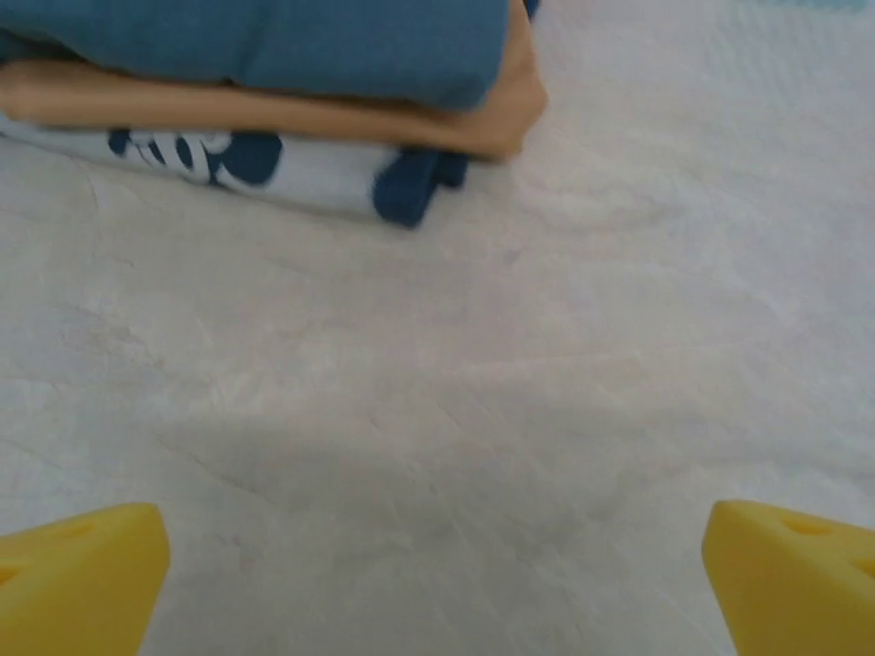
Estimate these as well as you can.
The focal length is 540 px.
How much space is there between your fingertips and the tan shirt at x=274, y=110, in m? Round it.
The tan shirt at x=274, y=110 is 0.18 m away.
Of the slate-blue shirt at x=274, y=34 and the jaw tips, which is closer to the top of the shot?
The slate-blue shirt at x=274, y=34 is closer to the top edge than the jaw tips.
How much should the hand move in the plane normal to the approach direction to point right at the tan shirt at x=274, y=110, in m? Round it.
Go 0.06 m to the left and 0.06 m up.
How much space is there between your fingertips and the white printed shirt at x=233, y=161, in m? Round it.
The white printed shirt at x=233, y=161 is 0.18 m away.
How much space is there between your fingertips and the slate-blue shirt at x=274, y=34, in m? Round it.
The slate-blue shirt at x=274, y=34 is 0.17 m away.
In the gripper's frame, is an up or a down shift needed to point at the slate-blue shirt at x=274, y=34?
Go up.
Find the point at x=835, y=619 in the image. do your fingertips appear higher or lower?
In the image, the fingertips appear higher than the point at x=835, y=619.
